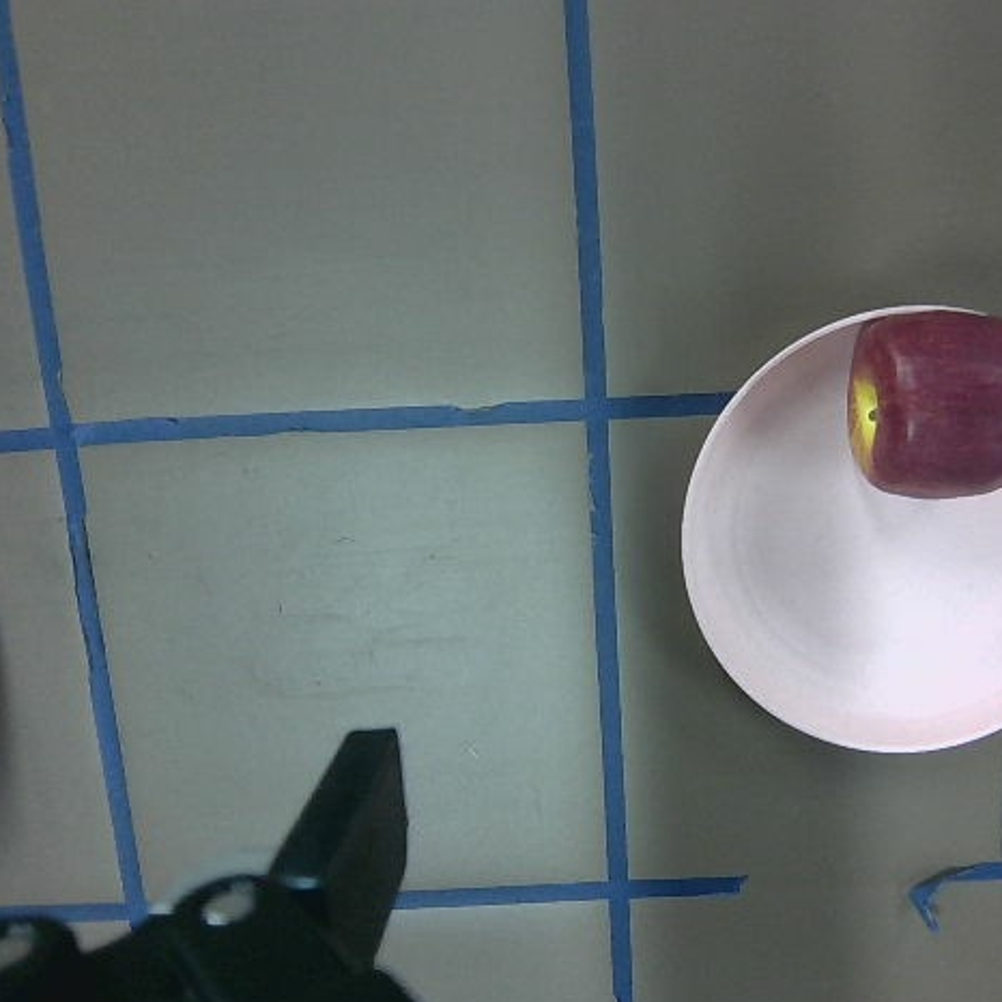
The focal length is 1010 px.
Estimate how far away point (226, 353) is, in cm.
44.5
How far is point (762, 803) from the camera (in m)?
0.49
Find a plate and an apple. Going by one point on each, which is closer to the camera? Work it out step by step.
Plate: at (893, 643), depth ≈ 46.9 cm
Apple: at (949, 401), depth ≈ 37.7 cm
Comparison: 37.7 < 46.9
Answer: apple
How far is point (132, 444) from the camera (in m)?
0.45
